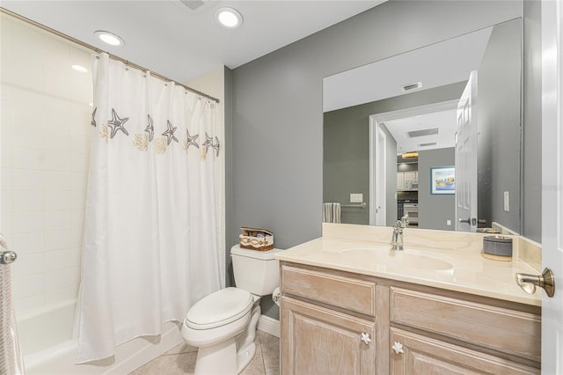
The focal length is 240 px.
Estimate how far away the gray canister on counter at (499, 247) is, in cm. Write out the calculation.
Endpoints: (482, 244), (512, 247)
Physical size ≈ 14.2 cm
Size in the image = √((512 − 482)² + (247 − 244)²) = 30 px
Distance = focal length × physical size ÷ size in the image = 240 × 14.2 ÷ 30 = 113.6 cm
